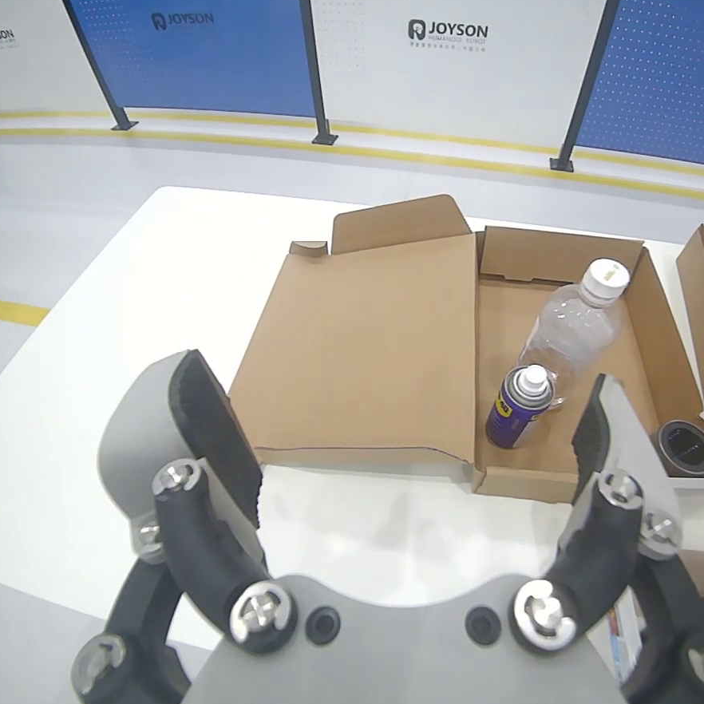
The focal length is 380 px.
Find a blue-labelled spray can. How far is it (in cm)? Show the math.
Pixel: (525, 396)
Endpoints: (497, 396), (539, 415)
Apparent size = sqrt((539 - 497)**2 + (415 - 396)**2) = 46 px
Real size ~ 3.8 cm
Depth = focal length * real size / apparent size = 380 * 3.8 / 46 = 31.4 cm
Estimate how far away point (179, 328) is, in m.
0.49
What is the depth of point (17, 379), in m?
0.44
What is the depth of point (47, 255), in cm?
178.5
